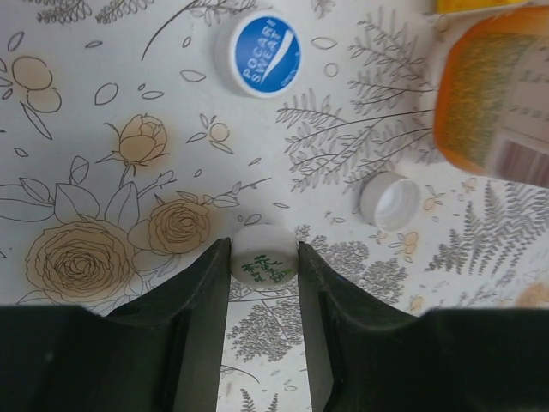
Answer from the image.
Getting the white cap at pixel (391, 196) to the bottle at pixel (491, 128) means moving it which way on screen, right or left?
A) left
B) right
B
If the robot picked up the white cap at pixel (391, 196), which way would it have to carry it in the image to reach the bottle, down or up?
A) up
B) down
A
